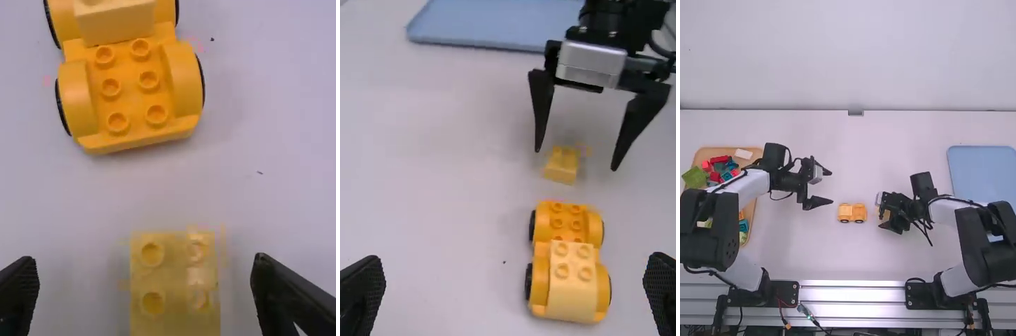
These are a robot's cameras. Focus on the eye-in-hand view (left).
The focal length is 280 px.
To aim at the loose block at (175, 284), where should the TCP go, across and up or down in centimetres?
1.1 centimeters right / 0.4 centimeters down
